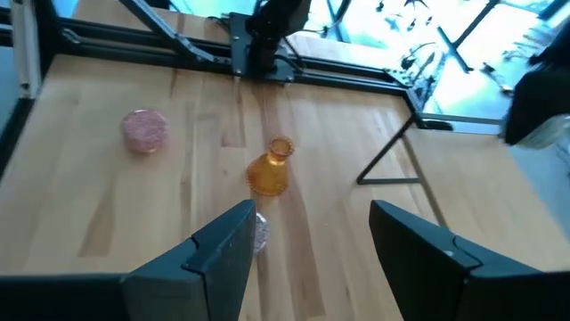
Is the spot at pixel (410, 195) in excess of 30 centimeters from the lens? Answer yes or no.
yes
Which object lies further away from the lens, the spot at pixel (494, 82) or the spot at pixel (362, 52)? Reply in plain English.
That would be the spot at pixel (494, 82).
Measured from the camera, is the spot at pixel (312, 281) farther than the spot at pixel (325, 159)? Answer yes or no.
no
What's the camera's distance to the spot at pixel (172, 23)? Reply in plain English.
It's about 61.9 centimeters away.
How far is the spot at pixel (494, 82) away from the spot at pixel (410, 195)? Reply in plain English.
About 290.6 centimeters.
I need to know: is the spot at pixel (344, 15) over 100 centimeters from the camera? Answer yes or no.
yes
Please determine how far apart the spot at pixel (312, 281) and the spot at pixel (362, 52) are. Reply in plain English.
About 60.5 centimeters apart.
